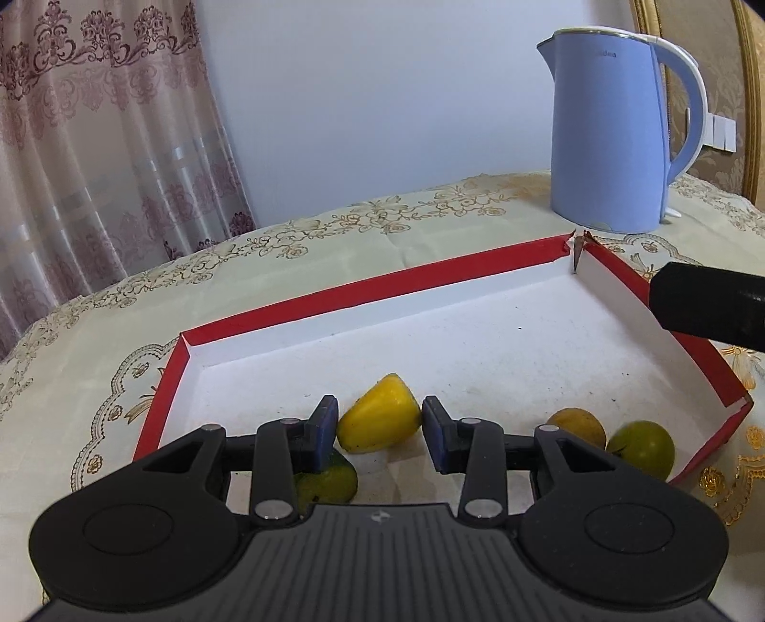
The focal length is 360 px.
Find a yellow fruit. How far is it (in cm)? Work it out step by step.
Position in the image: (383, 417)
Endpoints: (344, 449), (412, 394)
Apparent size = √((412 - 344)² + (449 - 394)²) = 87 px
Actual size ≈ 3.6 cm
Distance = focal length · actual size / apparent size = 360 · 3.6 / 87 = 14.9 cm
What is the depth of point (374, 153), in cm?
98.5
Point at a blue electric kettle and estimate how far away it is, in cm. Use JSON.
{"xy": [612, 167], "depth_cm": 29.6}
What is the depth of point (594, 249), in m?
0.234
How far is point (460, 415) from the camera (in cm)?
18.3
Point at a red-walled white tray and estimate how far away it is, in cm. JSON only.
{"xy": [514, 338], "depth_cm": 22.1}
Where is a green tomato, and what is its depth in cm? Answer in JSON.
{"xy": [644, 446], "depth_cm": 11.0}
